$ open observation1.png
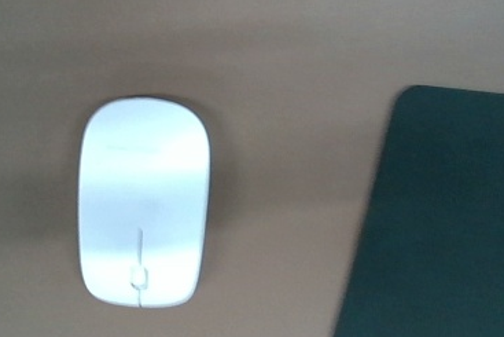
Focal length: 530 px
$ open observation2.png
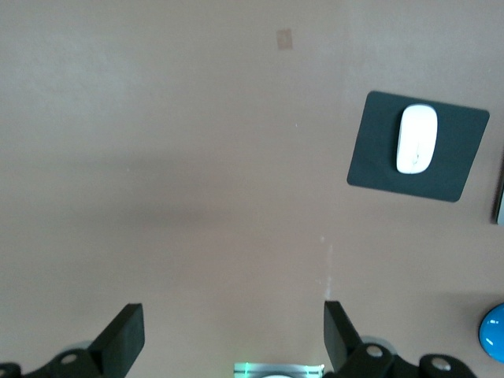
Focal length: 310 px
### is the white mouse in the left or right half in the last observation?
Right

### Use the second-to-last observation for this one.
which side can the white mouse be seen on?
Left

